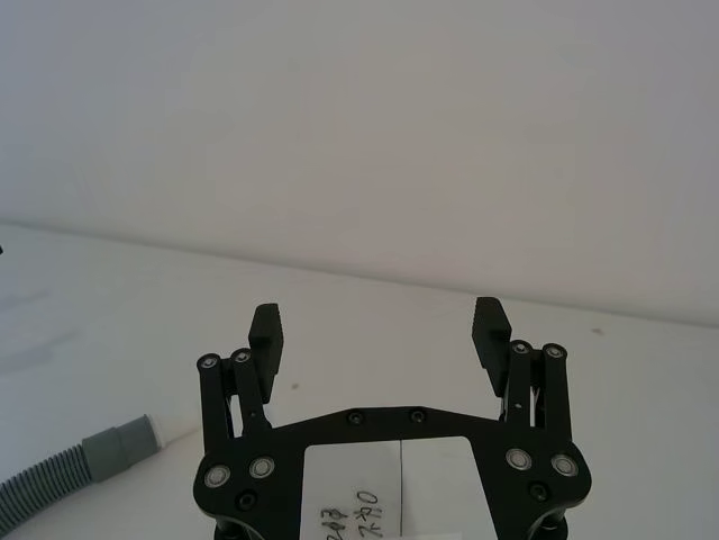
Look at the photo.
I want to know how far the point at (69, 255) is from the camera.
451mm.
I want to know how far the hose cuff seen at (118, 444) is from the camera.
250mm.
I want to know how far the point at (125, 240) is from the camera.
515mm.
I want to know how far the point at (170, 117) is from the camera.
426mm.
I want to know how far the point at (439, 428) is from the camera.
113mm.
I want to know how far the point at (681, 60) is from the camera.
328mm.
